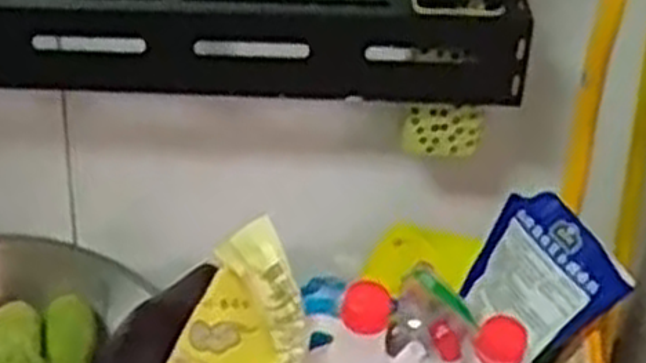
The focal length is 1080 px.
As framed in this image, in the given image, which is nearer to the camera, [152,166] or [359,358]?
[359,358]

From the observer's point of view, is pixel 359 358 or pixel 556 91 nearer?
pixel 359 358

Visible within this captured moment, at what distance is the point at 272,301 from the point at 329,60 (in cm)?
18.7

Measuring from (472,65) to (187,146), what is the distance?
220 millimetres

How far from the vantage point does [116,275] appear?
87.3 cm

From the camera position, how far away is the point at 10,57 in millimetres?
756

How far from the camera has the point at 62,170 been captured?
865 millimetres

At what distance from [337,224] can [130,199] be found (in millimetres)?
170

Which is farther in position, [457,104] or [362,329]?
[457,104]

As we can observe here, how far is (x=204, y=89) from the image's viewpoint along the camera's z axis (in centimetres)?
77.4

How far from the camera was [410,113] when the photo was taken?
80.0 centimetres

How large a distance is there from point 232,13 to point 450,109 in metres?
0.176

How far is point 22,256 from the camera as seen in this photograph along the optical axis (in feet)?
2.824

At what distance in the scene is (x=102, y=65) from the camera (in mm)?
757

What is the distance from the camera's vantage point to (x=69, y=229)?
0.915 metres

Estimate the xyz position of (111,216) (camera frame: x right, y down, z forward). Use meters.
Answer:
(-0.178, 0.029, 0.897)

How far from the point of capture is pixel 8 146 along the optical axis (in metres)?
0.829

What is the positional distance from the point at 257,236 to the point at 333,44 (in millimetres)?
164

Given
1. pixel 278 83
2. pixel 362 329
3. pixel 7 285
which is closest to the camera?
pixel 362 329

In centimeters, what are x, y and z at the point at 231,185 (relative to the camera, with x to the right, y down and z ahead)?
(-7.3, 0.3, 85.6)

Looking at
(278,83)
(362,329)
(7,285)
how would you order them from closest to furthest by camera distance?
(362,329), (278,83), (7,285)

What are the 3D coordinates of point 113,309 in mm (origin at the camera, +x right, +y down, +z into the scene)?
(-172, 106, 879)

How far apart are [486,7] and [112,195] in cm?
33.4
